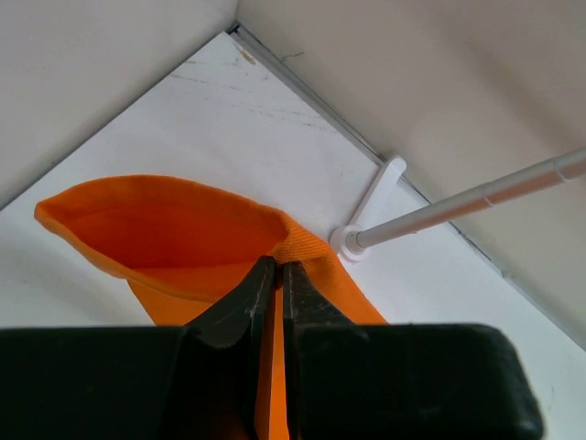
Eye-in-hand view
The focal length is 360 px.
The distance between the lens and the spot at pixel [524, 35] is 39.2 cm.
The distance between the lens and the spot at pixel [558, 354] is 66.5 cm.
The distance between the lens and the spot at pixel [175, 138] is 48.8 cm.
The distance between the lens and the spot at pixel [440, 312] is 58.6 cm.
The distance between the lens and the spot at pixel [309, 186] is 55.1 cm.
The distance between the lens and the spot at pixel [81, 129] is 43.9 cm.
